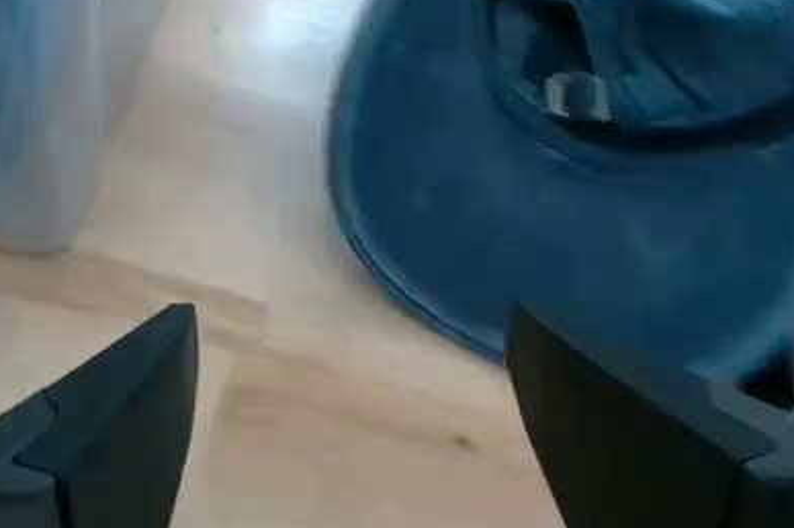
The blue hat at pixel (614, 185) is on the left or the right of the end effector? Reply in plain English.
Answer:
Right, I think.
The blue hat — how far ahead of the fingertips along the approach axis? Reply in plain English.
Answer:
4.6in from the fingertips.
